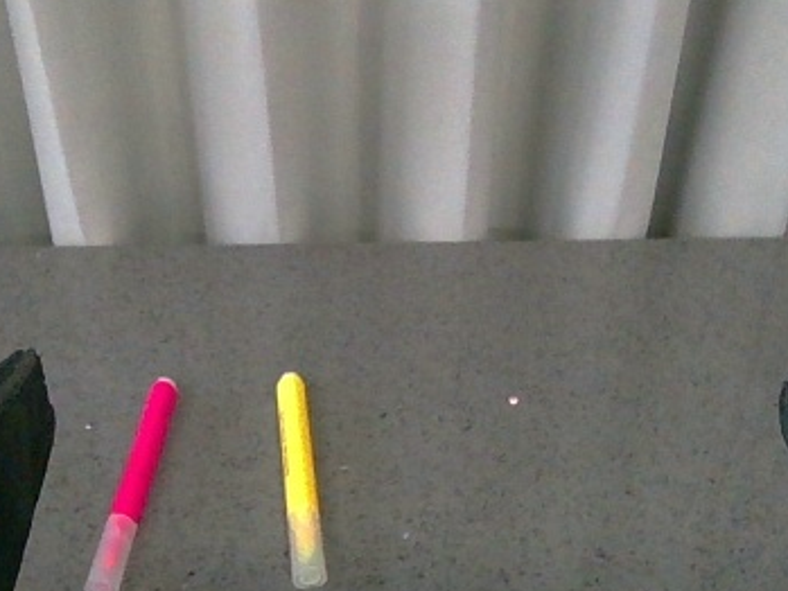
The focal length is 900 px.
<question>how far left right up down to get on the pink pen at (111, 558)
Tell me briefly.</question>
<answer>110 mm left and 289 mm down, then it's aligned.</answer>
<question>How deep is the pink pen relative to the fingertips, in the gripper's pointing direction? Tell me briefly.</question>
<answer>Still 194 mm.</answer>
